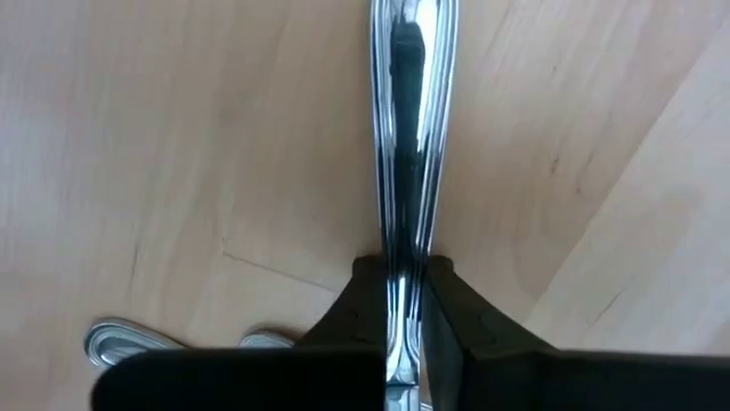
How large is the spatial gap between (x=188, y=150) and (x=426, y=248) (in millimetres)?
60

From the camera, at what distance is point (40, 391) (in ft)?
0.370

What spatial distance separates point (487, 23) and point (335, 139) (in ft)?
0.127

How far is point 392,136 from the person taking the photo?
0.082 meters

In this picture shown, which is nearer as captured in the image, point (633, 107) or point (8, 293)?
point (633, 107)

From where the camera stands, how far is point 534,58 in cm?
7.5

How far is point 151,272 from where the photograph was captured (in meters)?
0.096

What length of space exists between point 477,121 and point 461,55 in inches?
0.55

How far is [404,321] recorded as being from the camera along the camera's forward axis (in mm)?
95

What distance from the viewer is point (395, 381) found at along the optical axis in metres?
0.102

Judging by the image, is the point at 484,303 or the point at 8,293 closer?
the point at 484,303

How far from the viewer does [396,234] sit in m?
0.091

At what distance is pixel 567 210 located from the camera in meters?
0.087

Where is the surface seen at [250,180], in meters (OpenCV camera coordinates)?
(-0.027, -0.006, 0.086)

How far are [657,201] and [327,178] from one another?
0.255 feet

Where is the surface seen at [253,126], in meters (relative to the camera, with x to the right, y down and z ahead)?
(-0.025, -0.018, 0.081)

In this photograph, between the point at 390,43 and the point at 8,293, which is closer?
the point at 390,43

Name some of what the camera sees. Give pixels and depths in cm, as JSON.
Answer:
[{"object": "wooden table", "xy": [171, 171], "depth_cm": 8.5}]
